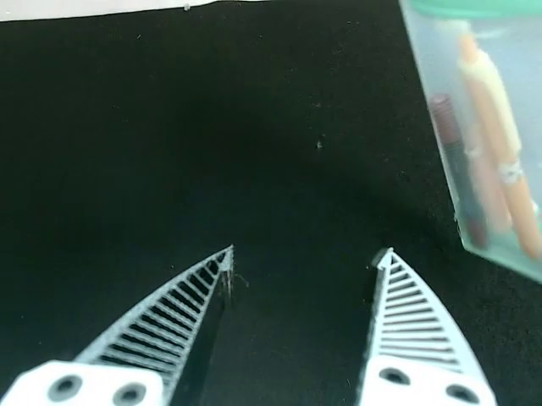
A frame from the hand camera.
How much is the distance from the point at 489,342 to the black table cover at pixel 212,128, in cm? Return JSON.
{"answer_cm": 27.6}
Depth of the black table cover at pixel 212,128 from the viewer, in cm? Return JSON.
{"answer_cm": 35.0}
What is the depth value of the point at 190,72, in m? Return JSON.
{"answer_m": 0.378}
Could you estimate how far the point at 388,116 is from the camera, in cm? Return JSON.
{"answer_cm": 33.8}
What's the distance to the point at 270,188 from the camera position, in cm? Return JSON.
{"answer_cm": 32.3}
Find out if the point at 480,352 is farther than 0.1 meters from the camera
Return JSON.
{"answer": true}
